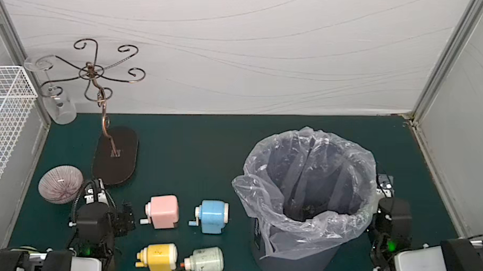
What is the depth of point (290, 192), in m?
0.869
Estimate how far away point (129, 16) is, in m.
1.005
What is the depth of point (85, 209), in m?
0.760
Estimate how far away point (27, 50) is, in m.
1.078
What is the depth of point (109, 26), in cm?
103.0
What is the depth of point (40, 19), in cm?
99.7
